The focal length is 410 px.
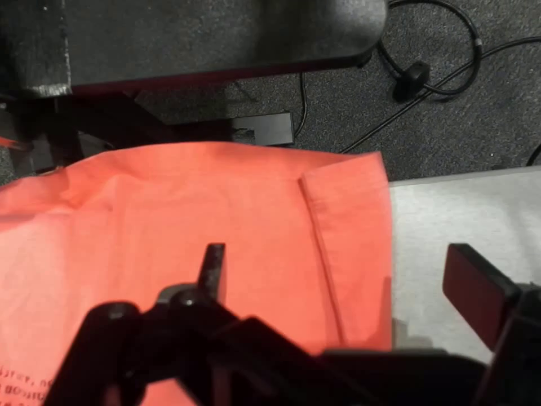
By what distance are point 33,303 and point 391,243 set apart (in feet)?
0.700

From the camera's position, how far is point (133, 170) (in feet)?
0.778

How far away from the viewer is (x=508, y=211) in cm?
23.9

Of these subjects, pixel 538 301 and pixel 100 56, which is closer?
pixel 538 301

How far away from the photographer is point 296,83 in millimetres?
1065

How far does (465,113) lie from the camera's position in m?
1.102

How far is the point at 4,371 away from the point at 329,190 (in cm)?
21.9

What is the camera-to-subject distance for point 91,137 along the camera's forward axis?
283 millimetres

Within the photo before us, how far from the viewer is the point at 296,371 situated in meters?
0.081

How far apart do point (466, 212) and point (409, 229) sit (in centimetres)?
3.4

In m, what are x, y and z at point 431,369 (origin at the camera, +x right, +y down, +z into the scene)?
(0.035, 0.037, 0.092)

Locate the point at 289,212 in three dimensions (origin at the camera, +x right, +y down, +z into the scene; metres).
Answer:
(0.011, 0.006, 0.239)

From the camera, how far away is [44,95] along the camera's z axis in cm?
18.5

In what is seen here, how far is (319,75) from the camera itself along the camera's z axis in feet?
3.552

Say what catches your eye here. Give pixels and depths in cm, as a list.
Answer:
- shirt (240, 208): 24.0 cm

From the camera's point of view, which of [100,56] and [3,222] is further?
[3,222]

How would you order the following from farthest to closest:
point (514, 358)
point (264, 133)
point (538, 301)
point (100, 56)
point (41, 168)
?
1. point (264, 133)
2. point (41, 168)
3. point (100, 56)
4. point (538, 301)
5. point (514, 358)

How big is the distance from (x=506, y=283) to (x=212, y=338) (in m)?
0.093
